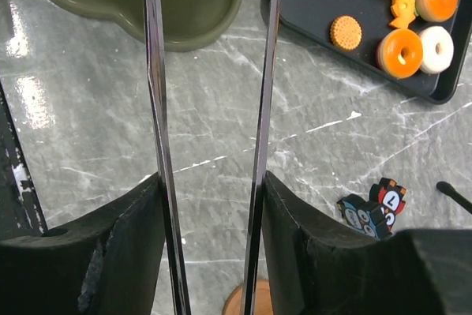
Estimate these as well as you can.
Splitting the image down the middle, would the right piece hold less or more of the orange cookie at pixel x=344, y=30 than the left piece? More.
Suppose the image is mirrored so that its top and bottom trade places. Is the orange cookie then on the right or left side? Right.
